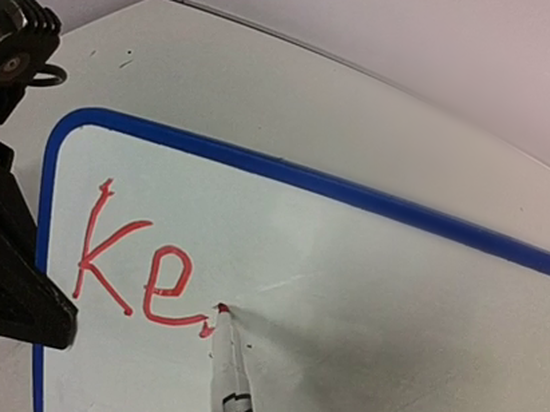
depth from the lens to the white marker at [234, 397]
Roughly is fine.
approximately 10 centimetres
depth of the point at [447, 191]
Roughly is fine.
approximately 43 centimetres
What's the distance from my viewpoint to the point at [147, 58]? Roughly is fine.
approximately 56 centimetres
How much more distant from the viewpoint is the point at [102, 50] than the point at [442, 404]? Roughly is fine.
approximately 44 centimetres
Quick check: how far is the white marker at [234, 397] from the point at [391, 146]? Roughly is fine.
approximately 41 centimetres
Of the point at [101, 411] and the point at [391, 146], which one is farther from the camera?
the point at [391, 146]
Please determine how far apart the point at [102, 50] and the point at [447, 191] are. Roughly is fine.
approximately 47 centimetres
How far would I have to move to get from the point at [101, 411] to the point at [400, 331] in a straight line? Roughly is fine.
approximately 13 centimetres
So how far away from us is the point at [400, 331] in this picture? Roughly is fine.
approximately 13 centimetres
